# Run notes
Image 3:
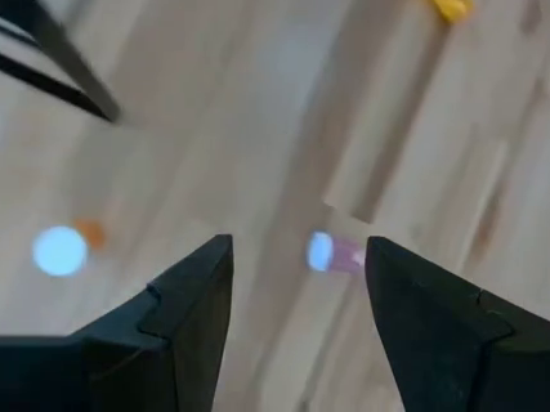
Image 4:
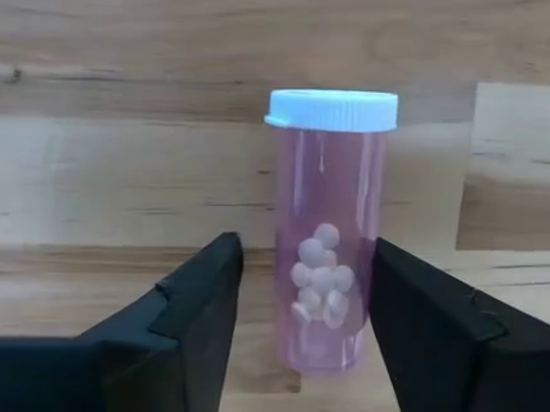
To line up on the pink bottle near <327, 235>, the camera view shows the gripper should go up.
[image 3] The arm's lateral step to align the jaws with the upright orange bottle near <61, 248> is 5 inches left.
